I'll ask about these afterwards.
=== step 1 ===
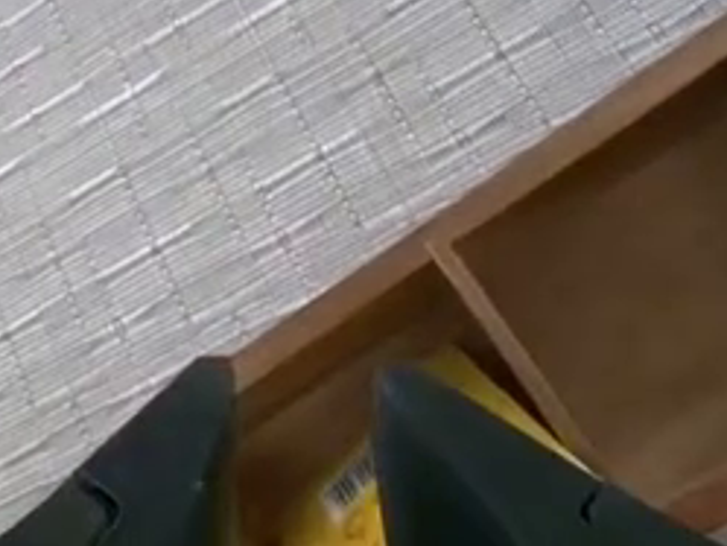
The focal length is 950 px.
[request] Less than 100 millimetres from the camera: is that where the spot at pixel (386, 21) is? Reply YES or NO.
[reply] NO
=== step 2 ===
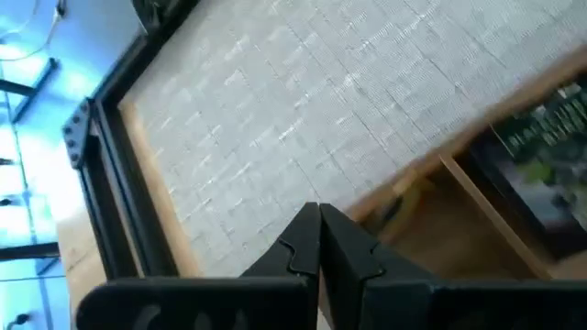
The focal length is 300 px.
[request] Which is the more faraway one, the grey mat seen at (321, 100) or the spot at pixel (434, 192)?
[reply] The farther one is the grey mat seen at (321, 100).
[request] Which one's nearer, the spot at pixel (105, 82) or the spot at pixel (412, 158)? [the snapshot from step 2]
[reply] The spot at pixel (412, 158), it seems.
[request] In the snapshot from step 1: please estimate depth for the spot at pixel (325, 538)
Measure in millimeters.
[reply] About 217 millimetres from the camera.
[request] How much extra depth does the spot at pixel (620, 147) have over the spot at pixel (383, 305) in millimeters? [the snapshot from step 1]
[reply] by 32 millimetres
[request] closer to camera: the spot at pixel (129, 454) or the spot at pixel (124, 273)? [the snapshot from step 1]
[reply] I'd say the spot at pixel (129, 454).
